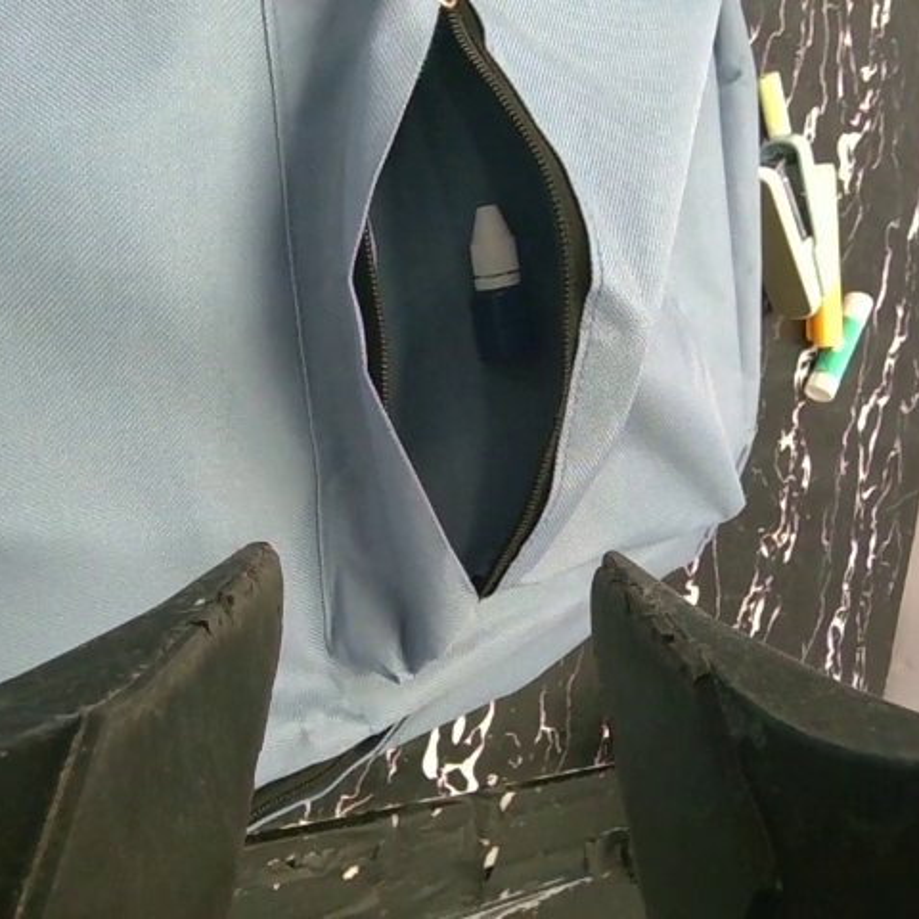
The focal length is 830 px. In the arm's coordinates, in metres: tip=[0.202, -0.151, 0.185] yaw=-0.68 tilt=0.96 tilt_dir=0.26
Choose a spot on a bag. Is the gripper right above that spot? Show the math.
Bag: pixel (75, 314)
Going straight down, the gripper lands at: (180, 482)
Offset right in the image ≈ -0.026 m
Offset up in the image ≈ 0.047 m
Image right, in the arm's axes = (cos(yaw), sin(yaw)) = (cos(-0.68), sin(-0.68)) = (0.778, -0.629)
Image up, in the arm's axes = (-sin(yaw), cos(yaw)) = (0.629, 0.778)
Move = offset right × image right + offset up × image up = -0.026 × (0.778, -0.629) + 0.047 × (0.629, 0.778) = (0.009, 0.053) m
Goal = tip + move = (0.202, -0.151) + (0.009, 0.053) = (0.211, -0.098) m
Length of the move = √(0.009² + 0.053²) = 0.054 m
Lined up (within 0.02 m)? 0.054 ≥ 0.02, so no
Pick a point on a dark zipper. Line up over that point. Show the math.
Dark zipper: pixel (493, 71)
Going straight down, the gripper lands at: (180, 482)
Offset right in the image ≈ 0.060 m
Offset up in the image ≈ 0.108 m
Image right, in the arm's axes = (cos(yaw), sin(yaw)) = (cos(-0.68), sin(-0.68)) = (0.778, -0.629)
Image up, in the arm's axes = (-sin(yaw), cos(yaw)) = (0.629, 0.778)
Move = offset right × image right + offset up × image up = 0.060 × (0.778, -0.629) + 0.108 × (0.629, 0.778) = (0.115, 0.046) m
Goal = tip + move = (0.202, -0.151) + (0.115, 0.046) = (0.317, -0.105) m
Length of the move = √(0.115² + 0.046²) = 0.124 m
Lined up before moving (within 0.02 m)? 0.124 ≥ 0.02, so no
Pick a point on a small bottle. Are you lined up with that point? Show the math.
Small bottle: pixel (504, 320)
Going straight down, the gripper lands at: (180, 482)
Offset right in the image ≈ 0.075 m
Offset up in the image ≈ 0.045 m
Image right, in the arm's axes = (cos(yaw), sin(yaw)) = (cos(-0.68), sin(-0.68)) = (0.778, -0.629)
Image up, in the arm's axes = (-sin(yaw), cos(yaw)) = (0.629, 0.778)
Move = offset right × image right + offset up × image up = 0.075 × (0.778, -0.629) + 0.045 × (0.629, 0.778) = (0.087, -0.012) m
Goal = tip + move = (0.202, -0.151) + (0.087, -0.012) = (0.289, -0.163) m
Length of the move = √(0.087² + (-0.012)²) = 0.088 m
Lined up (within 0.02 m)? 0.088 ≥ 0.02, so no
